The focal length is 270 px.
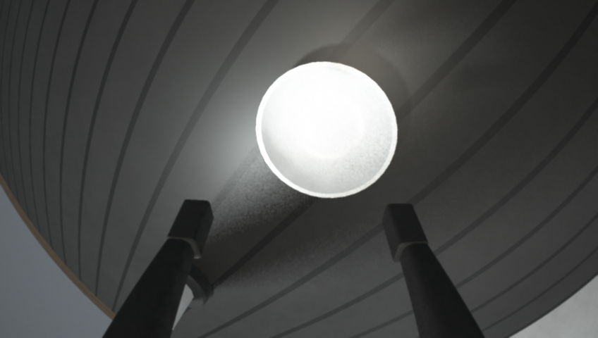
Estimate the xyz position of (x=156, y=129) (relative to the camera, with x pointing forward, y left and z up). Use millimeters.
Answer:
(229, 136, 37)

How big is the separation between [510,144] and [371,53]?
0.127 m

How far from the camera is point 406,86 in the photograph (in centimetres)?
16.7

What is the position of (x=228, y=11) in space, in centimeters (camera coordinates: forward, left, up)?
(17.0, 5.2, 11.6)

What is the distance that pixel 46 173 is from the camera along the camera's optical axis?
13.10 inches

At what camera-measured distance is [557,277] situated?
19.4cm

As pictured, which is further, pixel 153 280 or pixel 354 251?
pixel 354 251

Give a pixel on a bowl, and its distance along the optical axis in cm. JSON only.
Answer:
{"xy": [326, 129], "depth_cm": 18.9}

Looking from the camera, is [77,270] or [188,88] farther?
[77,270]

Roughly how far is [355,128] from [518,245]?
0.201 meters

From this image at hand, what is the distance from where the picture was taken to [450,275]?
22.4 cm

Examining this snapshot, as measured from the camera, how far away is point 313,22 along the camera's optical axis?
16.3 centimetres

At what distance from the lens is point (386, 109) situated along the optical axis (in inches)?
6.10

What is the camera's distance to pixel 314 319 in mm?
294

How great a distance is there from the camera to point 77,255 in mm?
427

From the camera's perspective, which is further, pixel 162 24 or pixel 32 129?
pixel 32 129

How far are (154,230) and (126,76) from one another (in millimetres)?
185

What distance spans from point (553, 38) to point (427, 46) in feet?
0.358
